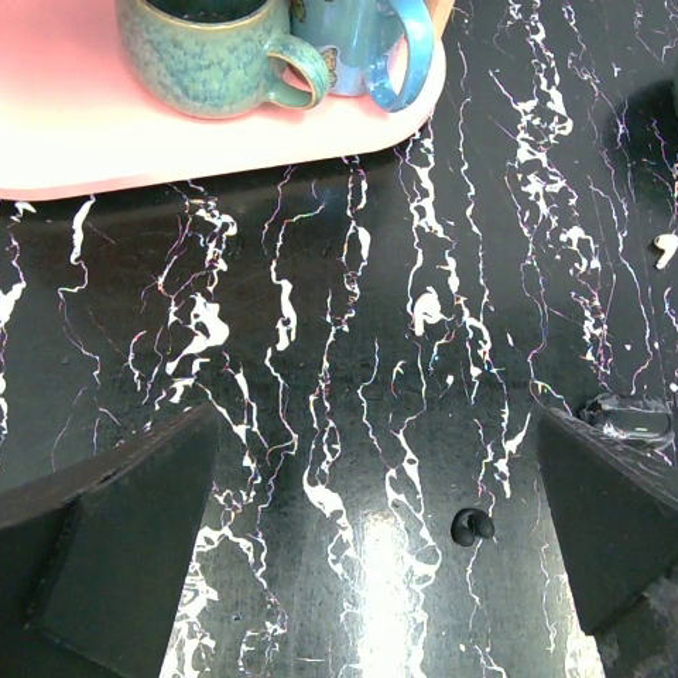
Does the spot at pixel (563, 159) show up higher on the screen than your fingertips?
Yes.

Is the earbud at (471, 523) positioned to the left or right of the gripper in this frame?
Right.

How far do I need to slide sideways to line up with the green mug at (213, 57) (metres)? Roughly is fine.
0.10 metres to the left.

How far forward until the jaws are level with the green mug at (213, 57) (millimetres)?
255 millimetres.

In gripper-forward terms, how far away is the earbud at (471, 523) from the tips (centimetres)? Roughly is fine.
7 centimetres.

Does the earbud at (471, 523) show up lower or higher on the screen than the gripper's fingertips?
Lower.

